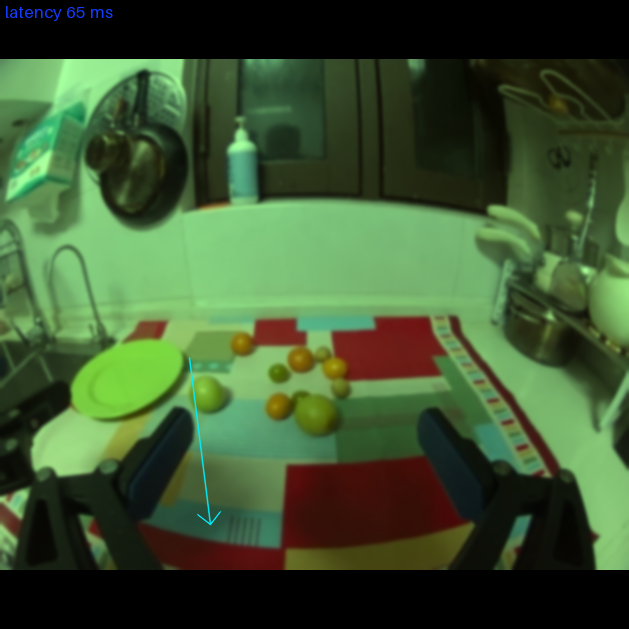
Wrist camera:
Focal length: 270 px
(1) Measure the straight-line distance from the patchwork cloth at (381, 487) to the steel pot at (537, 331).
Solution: The distance is about 0.446 m.
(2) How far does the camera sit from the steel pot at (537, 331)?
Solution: Roughly 0.410 m.
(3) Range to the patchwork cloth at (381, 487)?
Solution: It's 0.232 m away.
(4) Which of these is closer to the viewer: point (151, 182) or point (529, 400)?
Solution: Point (529, 400) is nearer.
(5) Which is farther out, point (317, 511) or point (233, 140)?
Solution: Point (233, 140) sits farther back.
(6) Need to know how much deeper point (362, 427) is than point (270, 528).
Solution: About 0.122 m further away.
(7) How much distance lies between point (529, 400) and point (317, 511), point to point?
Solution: roughly 0.376 m
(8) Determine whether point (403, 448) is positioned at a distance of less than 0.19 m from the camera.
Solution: nope
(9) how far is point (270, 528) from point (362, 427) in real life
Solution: 0.168 m or so.
